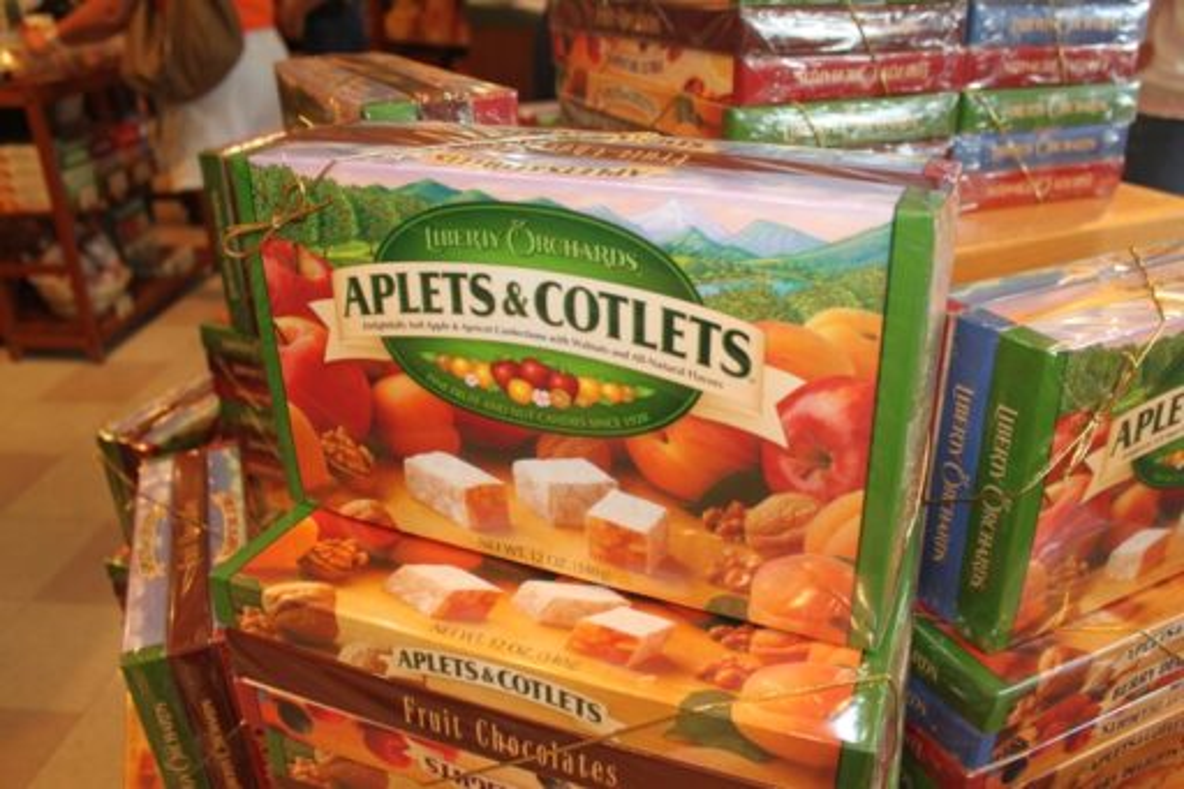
What's the distance from my viewpoint to the packaged goods on shelf at column 616, row 362 (centimeters)?
approximately 52.6 cm
Depth reading at pixel column 459, row 165 (centimeters)?
approximately 53.3 cm
How distant is pixel column 223, row 537 from the packaged goods on shelf at column 616, row 362 (centimeters)?
approximately 28.6 cm
How far back from the lens is pixel column 223, row 537 (centimeters)?
approximately 73.0 cm
Please determine how far apart pixel column 459, row 165 and pixel column 539, row 244 are. Use centimeters.
approximately 4.2 cm
What's the range from the camera to pixel column 336, row 223 (centimeters)?
approximately 55.3 cm
Need depth of pixel column 539, row 244 from the camera. Use centimeters.
approximately 52.3 cm
